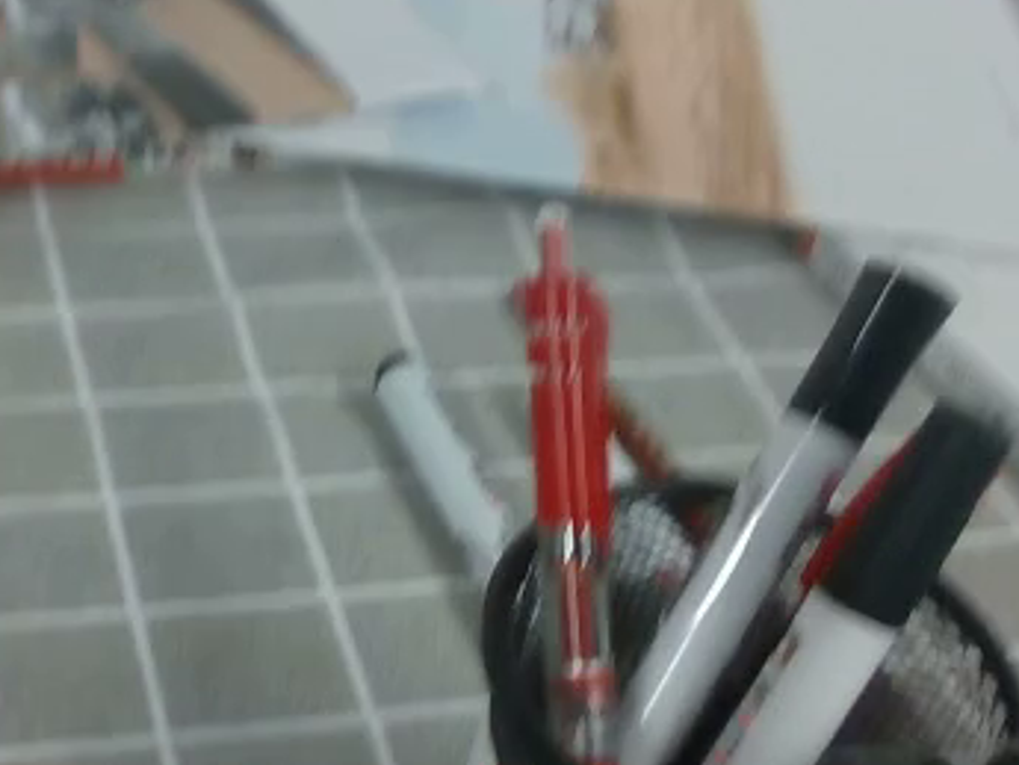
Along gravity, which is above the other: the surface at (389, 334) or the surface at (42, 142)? the surface at (42, 142)
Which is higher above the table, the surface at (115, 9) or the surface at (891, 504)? the surface at (891, 504)
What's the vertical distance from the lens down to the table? approximately 12.3in
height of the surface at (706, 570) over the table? approximately 3.7in
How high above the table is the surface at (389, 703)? approximately 0.0in
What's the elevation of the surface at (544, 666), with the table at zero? approximately 3.5in
